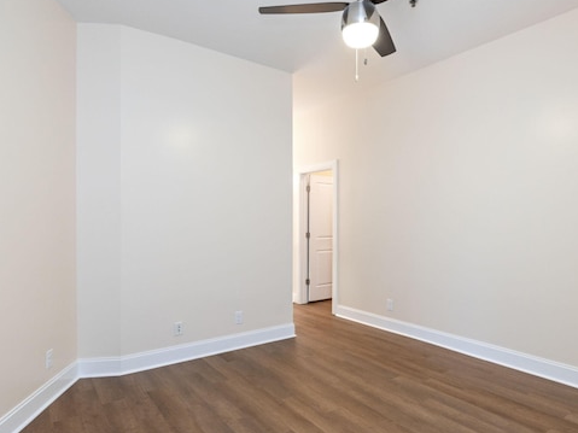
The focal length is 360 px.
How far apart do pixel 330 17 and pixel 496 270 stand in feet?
8.75

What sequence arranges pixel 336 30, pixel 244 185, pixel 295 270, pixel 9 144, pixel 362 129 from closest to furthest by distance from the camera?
pixel 9 144
pixel 336 30
pixel 244 185
pixel 362 129
pixel 295 270

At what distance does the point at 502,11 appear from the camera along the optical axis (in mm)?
2766

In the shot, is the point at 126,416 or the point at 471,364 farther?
the point at 471,364

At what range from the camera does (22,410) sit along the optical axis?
2490 mm

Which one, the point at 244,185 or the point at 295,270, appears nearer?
the point at 244,185

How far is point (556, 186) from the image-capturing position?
9.19 ft

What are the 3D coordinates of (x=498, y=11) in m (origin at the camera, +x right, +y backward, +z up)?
(1.68, -2.77, 1.64)

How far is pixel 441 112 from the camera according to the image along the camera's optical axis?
3.70m

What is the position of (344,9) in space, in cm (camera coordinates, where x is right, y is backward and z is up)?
(34, -220, 126)

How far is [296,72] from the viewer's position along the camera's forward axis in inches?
163

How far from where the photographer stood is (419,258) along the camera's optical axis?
3.92 meters

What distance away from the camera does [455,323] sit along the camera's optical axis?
3.55 metres

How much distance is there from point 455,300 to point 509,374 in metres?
0.81

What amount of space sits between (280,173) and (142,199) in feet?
4.75

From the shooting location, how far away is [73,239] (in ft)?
10.2

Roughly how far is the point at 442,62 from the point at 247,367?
3573 mm

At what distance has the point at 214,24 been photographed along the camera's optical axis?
3194 millimetres

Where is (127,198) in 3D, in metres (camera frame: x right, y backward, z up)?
(-1.37, -3.28, 0.15)

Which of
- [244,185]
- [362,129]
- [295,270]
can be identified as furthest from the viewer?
[295,270]

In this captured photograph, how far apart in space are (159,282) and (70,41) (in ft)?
6.89

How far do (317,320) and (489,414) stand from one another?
103 inches
